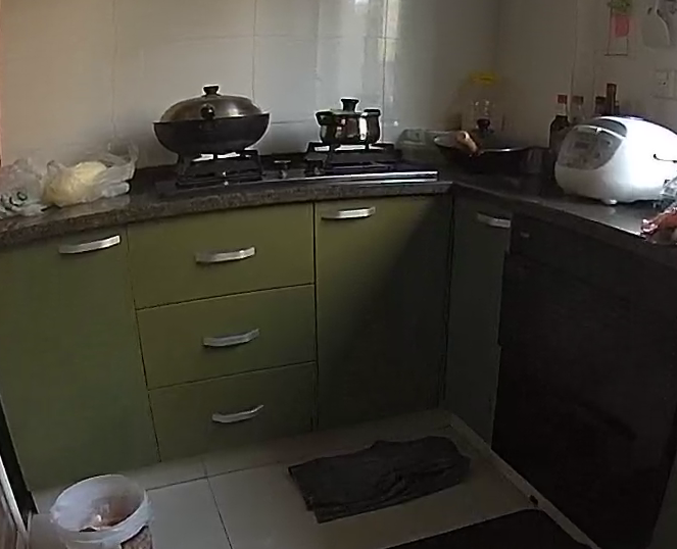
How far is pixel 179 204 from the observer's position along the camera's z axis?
1474 millimetres

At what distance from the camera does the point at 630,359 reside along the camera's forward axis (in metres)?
1.09

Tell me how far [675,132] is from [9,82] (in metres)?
1.94

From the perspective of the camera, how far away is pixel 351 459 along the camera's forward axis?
172.6cm

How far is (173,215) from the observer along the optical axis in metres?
1.48

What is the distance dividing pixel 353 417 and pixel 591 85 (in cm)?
127.9

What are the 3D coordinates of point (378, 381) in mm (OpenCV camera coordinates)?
(114, 306, 1786)

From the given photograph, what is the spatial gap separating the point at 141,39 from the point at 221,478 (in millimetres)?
1359

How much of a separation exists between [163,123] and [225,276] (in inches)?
18.07

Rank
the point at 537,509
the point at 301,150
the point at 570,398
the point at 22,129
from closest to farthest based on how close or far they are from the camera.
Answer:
the point at 570,398 < the point at 537,509 < the point at 22,129 < the point at 301,150

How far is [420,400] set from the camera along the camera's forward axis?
185.4 centimetres

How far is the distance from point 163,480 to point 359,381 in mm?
623

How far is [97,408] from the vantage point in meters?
1.53

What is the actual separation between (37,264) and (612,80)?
1667 mm

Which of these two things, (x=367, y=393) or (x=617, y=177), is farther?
(x=367, y=393)

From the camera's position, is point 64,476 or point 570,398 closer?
point 570,398

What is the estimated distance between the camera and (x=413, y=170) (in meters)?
1.75

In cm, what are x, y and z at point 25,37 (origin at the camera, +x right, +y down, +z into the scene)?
(-97.7, -79.1, 169.7)

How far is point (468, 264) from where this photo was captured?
64.84 inches

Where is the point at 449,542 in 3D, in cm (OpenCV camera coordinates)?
(25.9, 63.0, 137.4)

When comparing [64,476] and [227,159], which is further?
[227,159]

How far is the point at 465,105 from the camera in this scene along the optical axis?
2200mm

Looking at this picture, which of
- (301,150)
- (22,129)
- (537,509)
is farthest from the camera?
(301,150)
